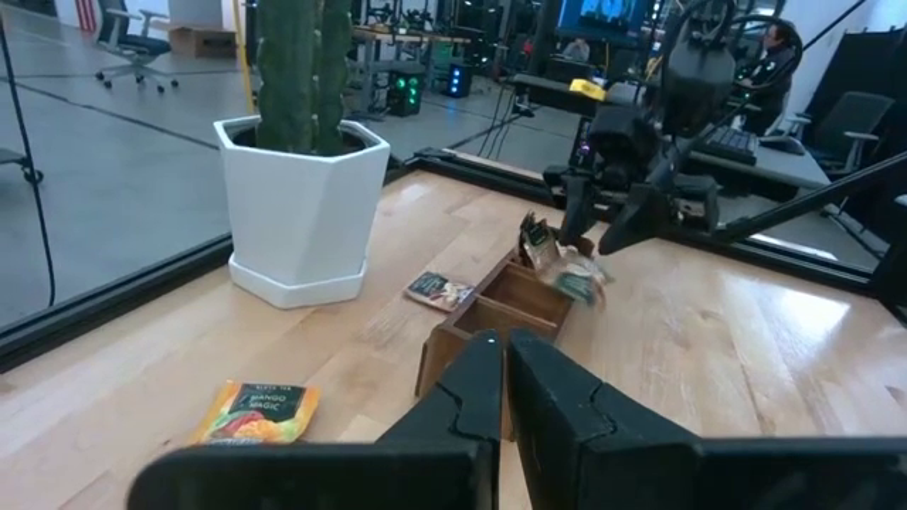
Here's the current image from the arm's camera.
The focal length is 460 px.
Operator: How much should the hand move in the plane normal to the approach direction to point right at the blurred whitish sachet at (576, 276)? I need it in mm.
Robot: 94 millimeters to the right; 98 millimeters down
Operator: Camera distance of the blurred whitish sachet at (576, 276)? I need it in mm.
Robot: about 406 millimeters
